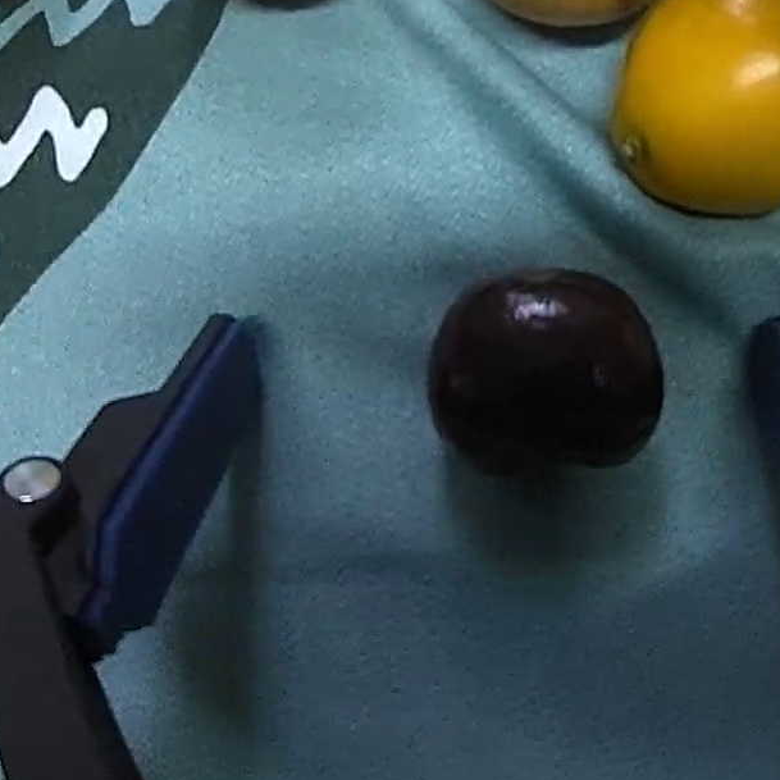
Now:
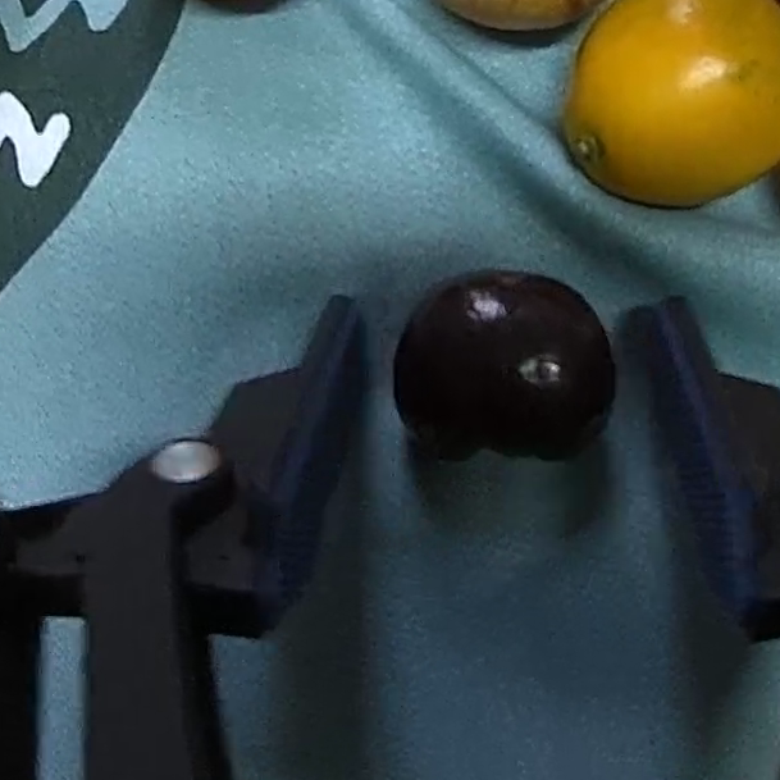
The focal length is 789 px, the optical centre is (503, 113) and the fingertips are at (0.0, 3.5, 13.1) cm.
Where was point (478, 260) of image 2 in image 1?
[518, 265]
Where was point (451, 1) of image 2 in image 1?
out of view
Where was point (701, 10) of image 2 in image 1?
[756, 1]
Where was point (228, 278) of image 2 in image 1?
[258, 278]
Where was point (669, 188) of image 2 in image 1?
[722, 194]
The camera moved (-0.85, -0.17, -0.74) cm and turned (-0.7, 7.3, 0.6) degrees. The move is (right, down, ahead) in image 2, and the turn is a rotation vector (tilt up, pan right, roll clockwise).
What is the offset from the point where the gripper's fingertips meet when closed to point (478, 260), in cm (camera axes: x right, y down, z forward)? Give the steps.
Same point in image 1: (518, 265)
Lens distortion: small
With the camera's turn undone = (518, 265) rotated by (0.7, -7.3, -0.6) degrees = (419, 256)
Disparity in x = 419 - 478 = -59 px
Pixels from centre = 419 - 503 = -84 px
Depth = (focal length * move right - pixels from centre * move ahead) / disparity = (789 * (-0.85) - (-84) * (-0.74)) / (-59) = (-670.65 - 62.16) / (-59) = -732.81 / (-59) = 12.4 cm
Right of the camera = (x - centre x) * depth / focal length = (478 - 503) * 12.4 / 789 = -0.4 cm
Down from the camera = (y - centre y) * depth / focal length = (260 - 113) * 12.4 / 789 = 2.3 cm
From the fingertips = (right, down, depth) - fingertips = (-0.4, 2.3, 12.4) - (0.0, 3.5, 13.1) = (-0.4, -1.2, -0.7) cm
Would closing now pinch that exact spot? maybe
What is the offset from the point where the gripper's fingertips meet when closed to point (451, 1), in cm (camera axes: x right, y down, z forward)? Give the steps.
Same point in image 1: out of view, so can't triangulate
Estimated depth: about 13.3 cm
Right of the camera = (x - centre x) * depth / focal length = (451 - 503) * 13.3 / 789 = -0.9 cm
Down from the camera = (y - centre y) * depth / focal length = (1 - 113) * 13.3 / 789 = -1.9 cm
From the fingertips = (right, down, depth) - fingertips = (-0.9, -1.9, 13.3) - (0.0, 3.5, 13.1) = (-0.9, -5.4, 0.2) cm
Would closing now pinch that exact spot? no
